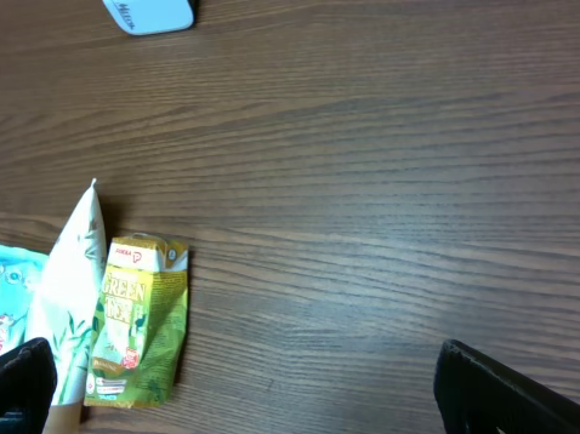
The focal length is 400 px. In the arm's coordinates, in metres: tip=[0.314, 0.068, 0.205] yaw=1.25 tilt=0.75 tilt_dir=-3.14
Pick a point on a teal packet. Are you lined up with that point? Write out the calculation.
Teal packet: pixel (7, 279)
Going straight down, the gripper lands at: (325, 337)
Offset right in the picture: about -0.285 m
Offset up in the picture: about 0.048 m
Picture right, in the arm's axes = (cos(yaw), sin(yaw)) = (cos(1.25), sin(1.25)) = (0.315, 0.949)
Picture up, in the arm's axes = (-sin(yaw), cos(yaw)) = (-0.949, 0.315)
Move = offset right * picture right + offset up * picture up = -0.285 * (0.315, 0.949) + 0.048 * (-0.949, 0.315) = (-0.135, -0.255) m
New position = tip + move = (0.314, 0.068) + (-0.135, -0.255) = (0.179, -0.187) m
Distance to move = sqrt((-0.135)^2 + (-0.255)^2) = 0.289 m
Lined up (within 0.02 m)? 0.289 >= 0.02, so no
